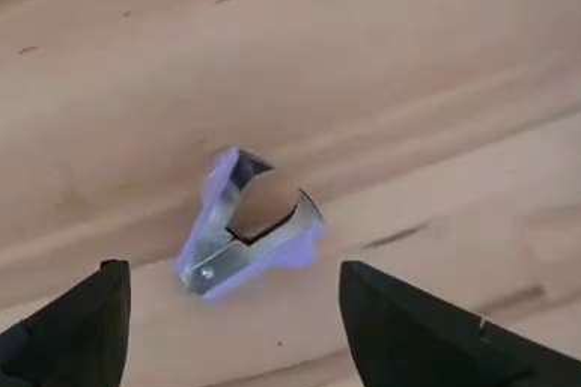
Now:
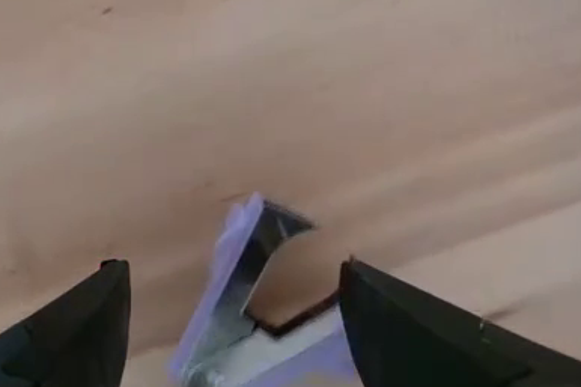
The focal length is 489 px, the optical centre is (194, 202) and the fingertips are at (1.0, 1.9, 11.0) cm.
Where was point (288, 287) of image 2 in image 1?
[256, 208]
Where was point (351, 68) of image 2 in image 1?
[305, 55]
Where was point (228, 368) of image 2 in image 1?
[215, 268]
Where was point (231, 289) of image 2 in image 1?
[216, 215]
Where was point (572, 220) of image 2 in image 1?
[462, 166]
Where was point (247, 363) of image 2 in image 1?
[229, 264]
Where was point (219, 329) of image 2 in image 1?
[208, 242]
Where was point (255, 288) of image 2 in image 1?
[232, 212]
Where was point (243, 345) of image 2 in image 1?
[225, 252]
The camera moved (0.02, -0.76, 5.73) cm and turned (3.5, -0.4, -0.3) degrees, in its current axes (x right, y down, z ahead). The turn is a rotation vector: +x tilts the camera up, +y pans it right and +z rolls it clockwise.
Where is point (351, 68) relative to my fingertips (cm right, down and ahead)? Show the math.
In image 1: (305, 55)
Lens distortion: small
With the camera's turn undone = (305, 55) rotated by (-3.5, 0.4, 0.3) degrees = (307, 87)
Shift in x = 307 − 351 = -44 px
Pixels from centre = 307 − 194 = 113 px
Depth = (focal length × move right − pixels from centre × move ahead) / shift = (489 × 0.02 − 113 × 5.73) / (-44) = (9.78 − 647.49) / (-44) = -637.71 / (-44) = 14.5 cm
Right of the camera = (x − centre x) × depth / focal length = (351 − 194) × 14.5 / 489 = 4.7 cm
Down from the camera = (y − centre y) × depth / focal length = (68 − 202) × 14.5 / 489 = -4.0 cm
From the fingertips = (right, down, depth) − fingertips = (4.7, -4.0, 14.5) − (1.0, 1.9, 11.0) = (3.7, -5.9, 3.5) cm
If I closed now, would that point be between the fingertips? no
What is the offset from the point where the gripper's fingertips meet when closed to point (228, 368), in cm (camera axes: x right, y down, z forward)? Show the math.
In image 1: (215, 268)
Lens distortion: small
With the camera's turn undone = (215, 268) rotated by (-3.5, 0.4, 0.3) degrees = (218, 299)
Shift in y = 299 − 368 = -69 px
Pixels from centre = 299 − 202 = 97 px
Depth = (focal length × move down − pixels from centre × move ahead) / shift = (489 × (-0.76) − 97 × 5.73) / (-69) = (-371.64 − 555.81) / (-69) = -927.45 / (-69) = 13.4 cm
Right of the camera = (x − centre x) × depth / focal length = (228 − 194) × 13.4 / 489 = 0.9 cm
Down from the camera = (y − centre y) × depth / focal length = (368 − 202) × 13.4 / 489 = 4.5 cm
From the fingertips = (right, down, depth) − fingertips = (0.9, 4.5, 13.4) − (1.0, 1.9, 11.0) = (-0.1, 2.6, 2.4) cm
If I closed now, would that point be between the fingertips? no
